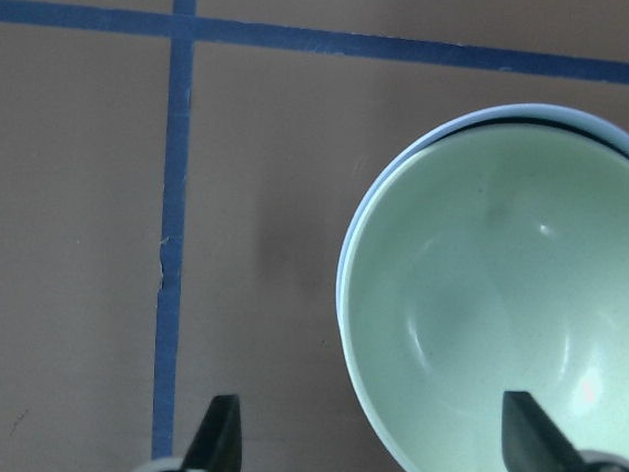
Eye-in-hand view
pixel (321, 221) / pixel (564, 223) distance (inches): 4
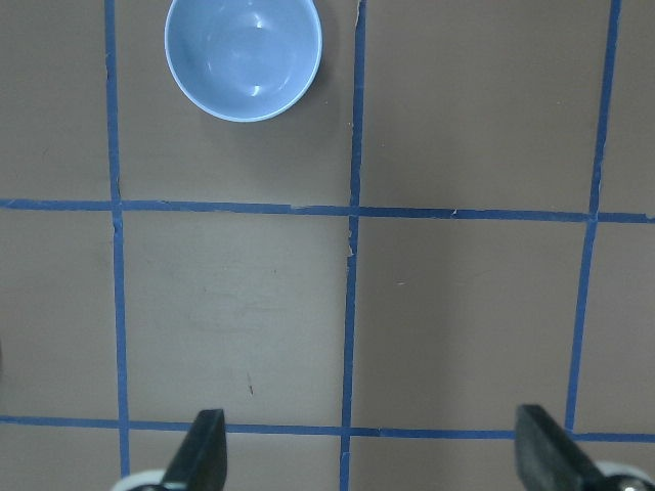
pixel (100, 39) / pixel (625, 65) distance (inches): 19
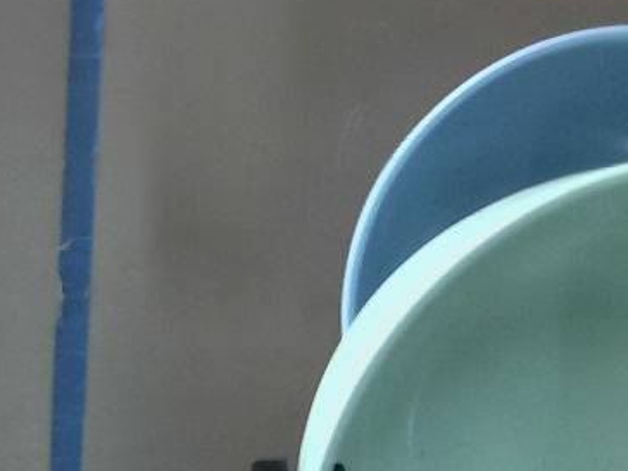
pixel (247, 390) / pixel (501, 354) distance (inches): 4
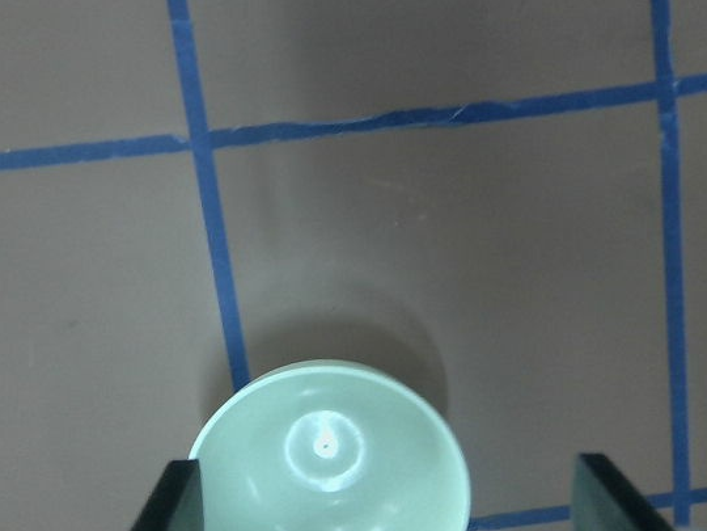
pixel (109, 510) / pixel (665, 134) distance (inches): 14
